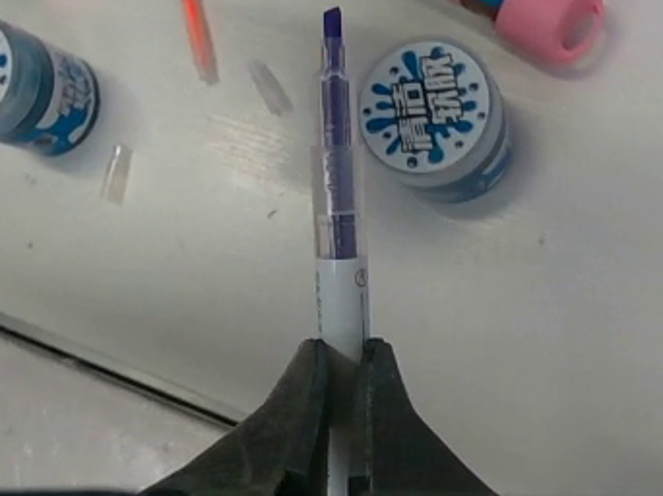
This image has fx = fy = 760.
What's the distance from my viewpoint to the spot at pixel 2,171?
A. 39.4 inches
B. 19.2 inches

B

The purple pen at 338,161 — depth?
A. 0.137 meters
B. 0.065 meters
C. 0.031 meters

A

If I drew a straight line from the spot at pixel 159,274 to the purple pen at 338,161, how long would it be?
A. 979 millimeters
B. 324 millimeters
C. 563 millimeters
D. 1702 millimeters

B

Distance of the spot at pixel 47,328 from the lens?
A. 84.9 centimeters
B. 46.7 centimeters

B

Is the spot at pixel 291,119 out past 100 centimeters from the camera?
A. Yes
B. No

B

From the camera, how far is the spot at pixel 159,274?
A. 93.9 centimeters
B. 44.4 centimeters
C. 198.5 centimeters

B

